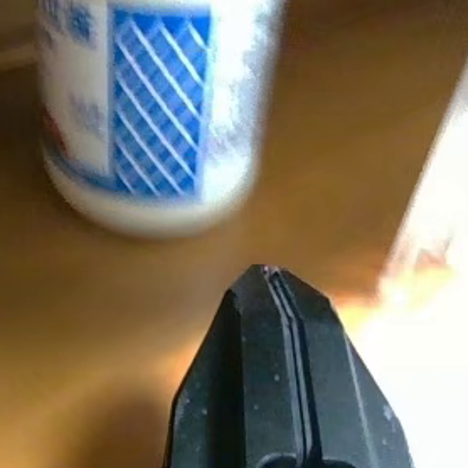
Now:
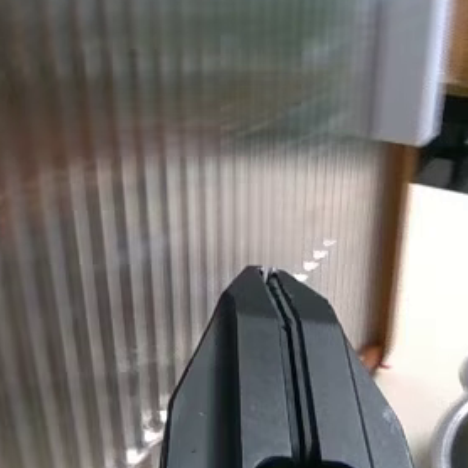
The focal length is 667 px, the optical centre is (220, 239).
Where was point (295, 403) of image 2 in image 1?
on the gripper
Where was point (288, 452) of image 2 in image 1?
on the gripper
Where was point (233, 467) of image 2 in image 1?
on the gripper
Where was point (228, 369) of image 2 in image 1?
on the gripper
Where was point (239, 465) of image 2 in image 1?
on the gripper
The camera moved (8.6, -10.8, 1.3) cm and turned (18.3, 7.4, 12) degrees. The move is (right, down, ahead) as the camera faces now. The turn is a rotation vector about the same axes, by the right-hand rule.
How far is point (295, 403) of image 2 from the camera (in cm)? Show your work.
Match in image 1: it moves with the camera, so can't triangulate
Depth ≈ 7.5 cm
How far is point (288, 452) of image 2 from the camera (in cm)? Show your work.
Match in image 1: it moves with the camera, so can't triangulate
Depth ≈ 6.8 cm
